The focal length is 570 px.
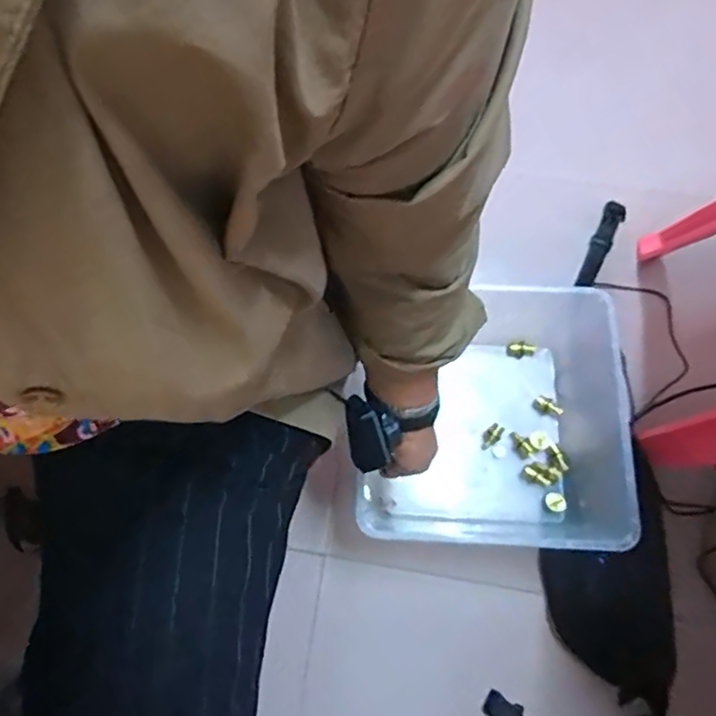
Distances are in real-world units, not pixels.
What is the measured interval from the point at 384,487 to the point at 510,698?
287 millimetres

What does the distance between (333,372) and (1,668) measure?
63.8 cm

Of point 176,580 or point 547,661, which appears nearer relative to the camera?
point 176,580

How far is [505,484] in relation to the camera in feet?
2.59

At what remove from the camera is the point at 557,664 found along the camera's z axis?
0.73 m

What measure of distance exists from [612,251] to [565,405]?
26.3 cm

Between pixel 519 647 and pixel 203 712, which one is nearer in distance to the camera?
pixel 203 712

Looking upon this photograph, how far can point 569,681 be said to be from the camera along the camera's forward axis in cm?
72.2

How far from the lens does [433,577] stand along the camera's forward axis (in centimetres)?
78.0

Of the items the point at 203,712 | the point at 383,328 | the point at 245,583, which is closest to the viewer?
the point at 203,712

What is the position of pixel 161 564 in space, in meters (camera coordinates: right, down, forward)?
(-0.120, 0.126, 0.350)

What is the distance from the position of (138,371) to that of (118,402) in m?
0.02

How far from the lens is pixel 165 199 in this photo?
0.15 m

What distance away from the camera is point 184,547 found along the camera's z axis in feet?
1.16

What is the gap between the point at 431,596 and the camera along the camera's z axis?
30.50 inches

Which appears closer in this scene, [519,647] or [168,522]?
[168,522]

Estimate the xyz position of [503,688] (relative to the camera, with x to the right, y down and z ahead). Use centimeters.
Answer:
(17.6, 40.2, 72.7)

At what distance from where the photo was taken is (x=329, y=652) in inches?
29.65

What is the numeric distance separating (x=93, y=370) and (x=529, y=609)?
714 mm

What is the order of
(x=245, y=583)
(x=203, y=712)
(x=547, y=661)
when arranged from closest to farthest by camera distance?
(x=203, y=712) < (x=245, y=583) < (x=547, y=661)

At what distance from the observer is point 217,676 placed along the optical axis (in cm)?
34.8

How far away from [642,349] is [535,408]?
0.19 m

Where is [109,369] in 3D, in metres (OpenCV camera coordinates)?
(-0.085, 0.004, 0.194)
